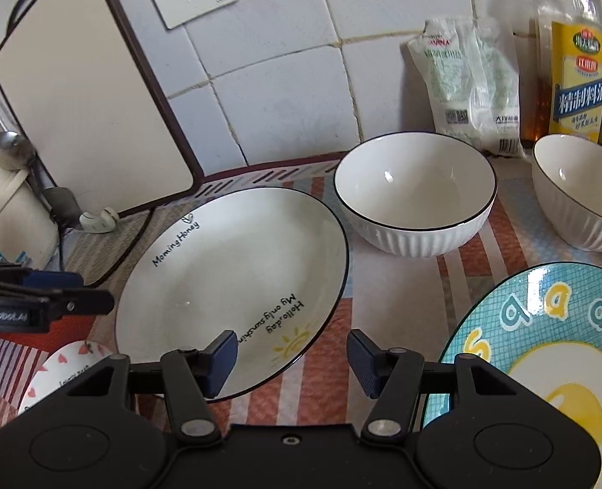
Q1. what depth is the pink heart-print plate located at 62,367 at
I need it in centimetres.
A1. 21.9cm

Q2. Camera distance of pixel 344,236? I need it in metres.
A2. 0.220m

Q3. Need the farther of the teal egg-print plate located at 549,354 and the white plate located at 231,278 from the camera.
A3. the white plate

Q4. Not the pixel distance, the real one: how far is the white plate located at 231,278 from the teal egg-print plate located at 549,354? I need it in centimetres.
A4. 25.2cm

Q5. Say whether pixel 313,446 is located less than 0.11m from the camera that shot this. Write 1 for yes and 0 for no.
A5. 1

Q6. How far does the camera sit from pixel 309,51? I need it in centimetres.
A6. 28.9cm

